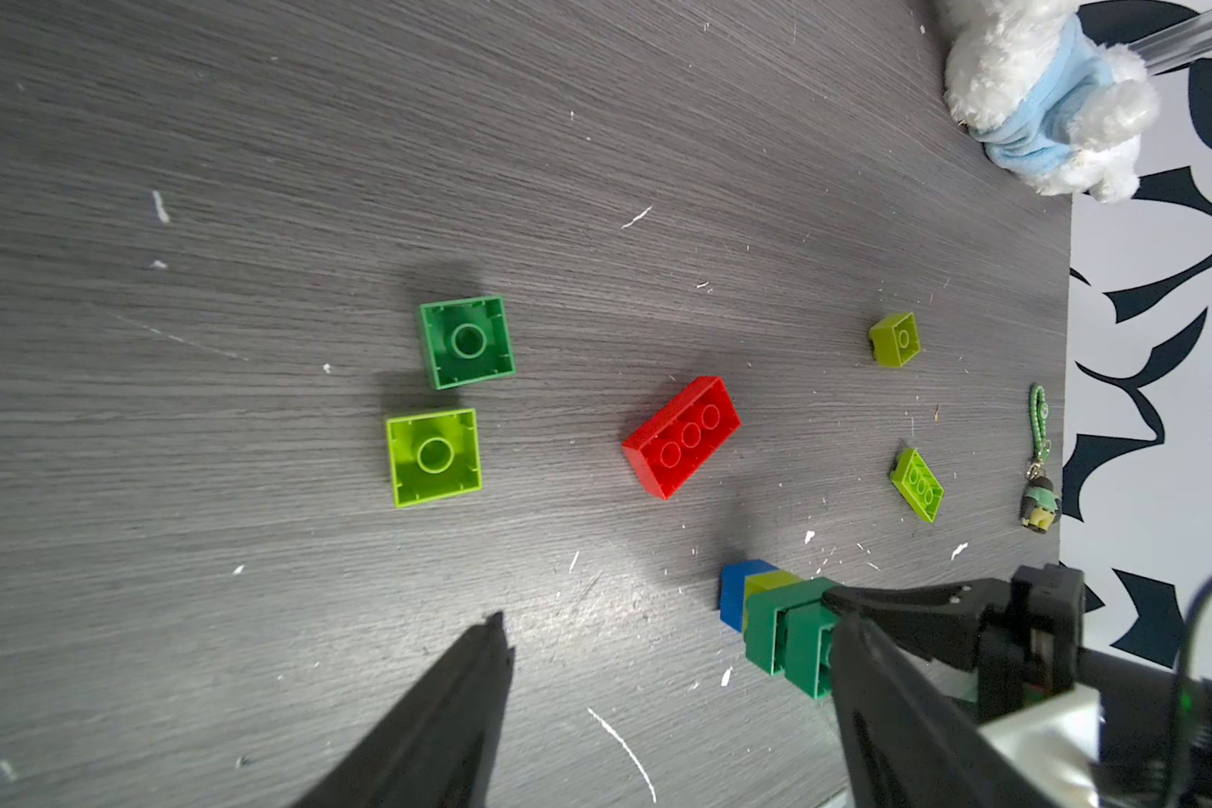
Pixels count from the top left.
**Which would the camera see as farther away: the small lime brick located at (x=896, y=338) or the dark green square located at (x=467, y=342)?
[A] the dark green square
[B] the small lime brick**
B

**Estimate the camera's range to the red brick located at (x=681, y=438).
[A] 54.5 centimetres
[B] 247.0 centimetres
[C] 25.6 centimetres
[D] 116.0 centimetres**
C

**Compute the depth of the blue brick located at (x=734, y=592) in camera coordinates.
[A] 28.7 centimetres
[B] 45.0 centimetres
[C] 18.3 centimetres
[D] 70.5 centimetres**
A

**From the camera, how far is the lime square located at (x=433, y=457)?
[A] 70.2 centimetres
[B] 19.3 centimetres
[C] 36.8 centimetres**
B

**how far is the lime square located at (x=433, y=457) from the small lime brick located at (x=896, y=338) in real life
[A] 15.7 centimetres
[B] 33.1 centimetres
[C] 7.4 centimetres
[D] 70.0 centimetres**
B

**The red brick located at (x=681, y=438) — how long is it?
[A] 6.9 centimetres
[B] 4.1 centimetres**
A

